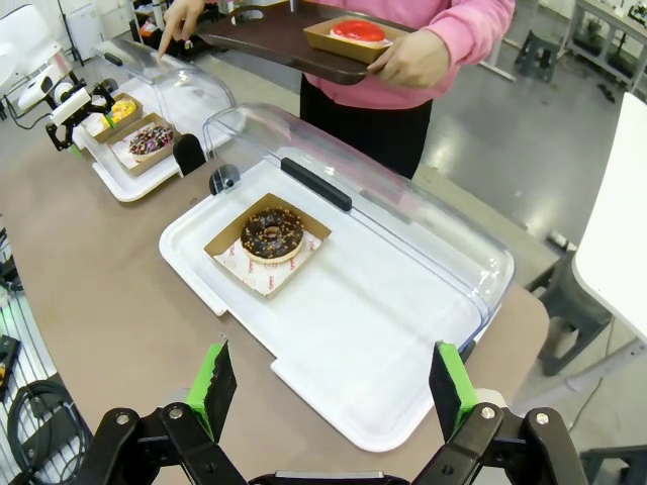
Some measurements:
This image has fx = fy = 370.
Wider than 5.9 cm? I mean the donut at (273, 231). yes
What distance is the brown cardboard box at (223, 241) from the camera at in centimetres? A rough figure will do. Roughly 54 cm.
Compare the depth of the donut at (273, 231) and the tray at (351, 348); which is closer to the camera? It's the tray.
